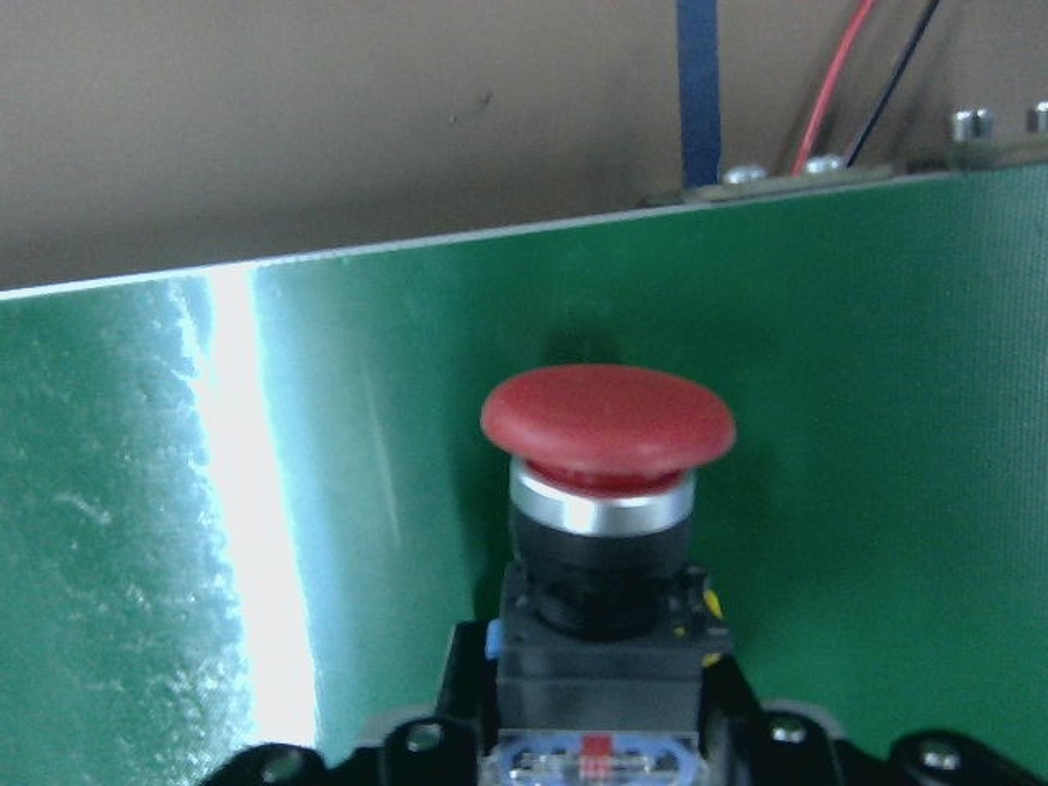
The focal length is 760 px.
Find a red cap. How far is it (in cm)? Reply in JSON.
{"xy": [606, 429], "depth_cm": 11.8}
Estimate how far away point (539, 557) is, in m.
0.127
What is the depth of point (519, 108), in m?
0.200
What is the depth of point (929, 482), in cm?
15.0
